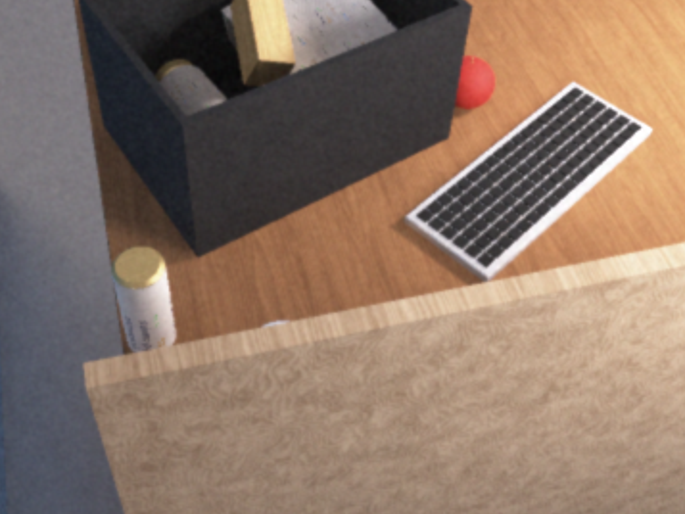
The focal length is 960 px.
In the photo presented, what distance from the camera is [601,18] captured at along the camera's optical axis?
1459 mm

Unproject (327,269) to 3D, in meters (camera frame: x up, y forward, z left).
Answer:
(-0.014, 1.144, 0.018)

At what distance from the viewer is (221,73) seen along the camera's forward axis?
1.315m

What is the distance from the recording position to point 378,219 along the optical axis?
119.4 centimetres

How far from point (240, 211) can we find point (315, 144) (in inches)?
4.64

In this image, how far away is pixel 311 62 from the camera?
45.44 inches

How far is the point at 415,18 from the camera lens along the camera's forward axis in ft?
3.963

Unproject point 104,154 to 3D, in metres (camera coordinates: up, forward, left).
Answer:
(0.133, 1.241, 0.308)

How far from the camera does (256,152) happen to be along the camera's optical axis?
1.070 meters

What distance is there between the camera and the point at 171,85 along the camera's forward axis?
3.789 ft

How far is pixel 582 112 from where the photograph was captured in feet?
4.292

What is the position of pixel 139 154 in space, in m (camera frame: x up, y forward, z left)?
(0.126, 1.174, 0.249)

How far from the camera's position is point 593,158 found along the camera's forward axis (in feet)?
4.105

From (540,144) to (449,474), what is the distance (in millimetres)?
510
